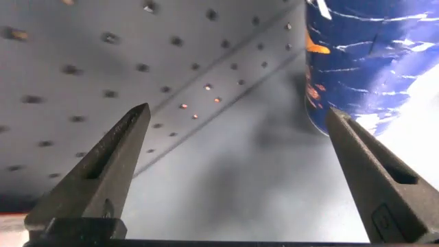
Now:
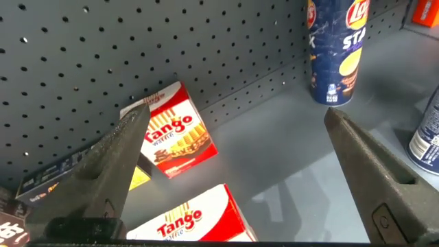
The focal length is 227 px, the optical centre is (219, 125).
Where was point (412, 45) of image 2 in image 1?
out of view
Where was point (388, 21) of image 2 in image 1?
out of view
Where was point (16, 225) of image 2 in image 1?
out of view
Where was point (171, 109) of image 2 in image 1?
out of view
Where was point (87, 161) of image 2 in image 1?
on the gripper
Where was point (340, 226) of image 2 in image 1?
out of view
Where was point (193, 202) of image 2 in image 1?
out of view
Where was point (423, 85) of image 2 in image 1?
out of view
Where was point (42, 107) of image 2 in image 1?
out of view
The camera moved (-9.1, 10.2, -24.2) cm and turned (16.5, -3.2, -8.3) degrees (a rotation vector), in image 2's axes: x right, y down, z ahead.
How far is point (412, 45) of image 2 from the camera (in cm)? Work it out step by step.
Same point in image 1: out of view, so can't triangulate
Depth by eye: about 42.8 cm
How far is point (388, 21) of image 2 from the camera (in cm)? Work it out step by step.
Same point in image 1: out of view, so can't triangulate
Depth by eye: about 43.6 cm
